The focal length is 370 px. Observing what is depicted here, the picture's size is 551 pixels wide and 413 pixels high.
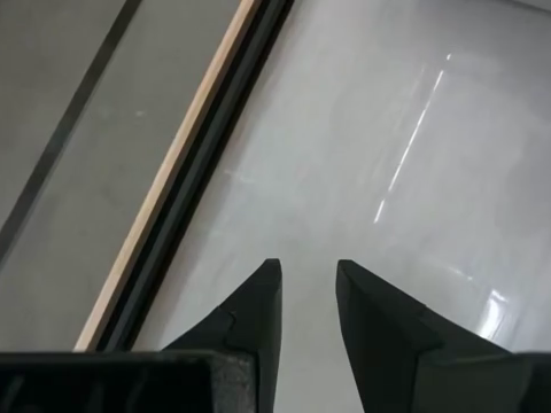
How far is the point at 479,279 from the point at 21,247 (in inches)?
61.16

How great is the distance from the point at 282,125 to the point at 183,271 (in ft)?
0.401

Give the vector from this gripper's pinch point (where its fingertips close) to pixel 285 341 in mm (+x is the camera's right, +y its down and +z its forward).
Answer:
(-4, 63, 119)

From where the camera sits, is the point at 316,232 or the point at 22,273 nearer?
the point at 316,232

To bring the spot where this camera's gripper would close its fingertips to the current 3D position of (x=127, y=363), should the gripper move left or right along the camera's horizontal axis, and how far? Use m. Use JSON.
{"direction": "left", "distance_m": 0.024}

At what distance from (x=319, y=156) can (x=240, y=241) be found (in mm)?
77

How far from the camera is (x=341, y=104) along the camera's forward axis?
0.825 ft

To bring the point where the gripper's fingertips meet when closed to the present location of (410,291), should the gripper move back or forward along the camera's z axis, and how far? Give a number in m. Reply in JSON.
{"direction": "forward", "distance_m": 0.107}

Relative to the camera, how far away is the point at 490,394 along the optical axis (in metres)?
0.042

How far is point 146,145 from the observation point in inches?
51.60

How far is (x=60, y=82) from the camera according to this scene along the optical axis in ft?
4.862

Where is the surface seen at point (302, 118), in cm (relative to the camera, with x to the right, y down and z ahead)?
(1.9, -6.0, 25.7)

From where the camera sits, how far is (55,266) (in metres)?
1.295

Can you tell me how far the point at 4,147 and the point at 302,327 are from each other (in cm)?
170.1

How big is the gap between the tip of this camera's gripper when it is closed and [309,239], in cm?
12.9

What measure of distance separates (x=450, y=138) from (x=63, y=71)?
5.447 feet

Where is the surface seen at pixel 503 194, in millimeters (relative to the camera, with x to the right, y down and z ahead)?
(132, -7, 214)

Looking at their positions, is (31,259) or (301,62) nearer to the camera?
(301,62)

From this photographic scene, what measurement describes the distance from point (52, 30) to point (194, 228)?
5.706 feet

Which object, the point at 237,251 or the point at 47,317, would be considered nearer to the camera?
the point at 237,251

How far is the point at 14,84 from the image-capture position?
154.3cm

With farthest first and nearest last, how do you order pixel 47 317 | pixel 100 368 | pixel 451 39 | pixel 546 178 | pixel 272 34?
pixel 47 317, pixel 272 34, pixel 451 39, pixel 546 178, pixel 100 368

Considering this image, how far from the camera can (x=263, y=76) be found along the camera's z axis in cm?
27.2

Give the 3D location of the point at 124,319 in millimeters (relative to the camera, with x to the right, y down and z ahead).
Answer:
(-101, 75, 247)

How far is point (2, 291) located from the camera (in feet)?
4.358

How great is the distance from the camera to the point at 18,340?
1266 millimetres

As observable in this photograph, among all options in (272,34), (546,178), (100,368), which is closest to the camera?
(100,368)
